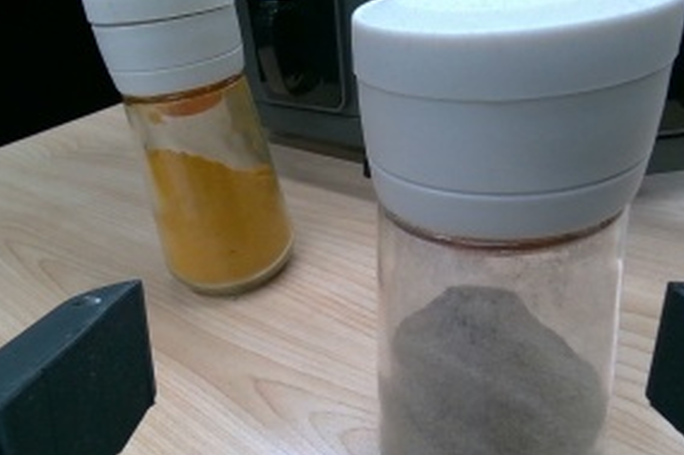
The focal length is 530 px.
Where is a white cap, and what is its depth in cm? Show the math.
Position in the image: (162, 18)
Opposite edges: (100, 45), (237, 20)
Size in the image = sqrt((237 - 100)^2 + (45 - 20)^2) = 139 px
Real size ≈ 5.9 cm
Distance from the camera = focal length * real size / size in the image = 530 * 5.9 / 139 = 22.5 cm
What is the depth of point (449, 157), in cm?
9.8
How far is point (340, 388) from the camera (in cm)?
22.2
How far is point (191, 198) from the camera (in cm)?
25.6
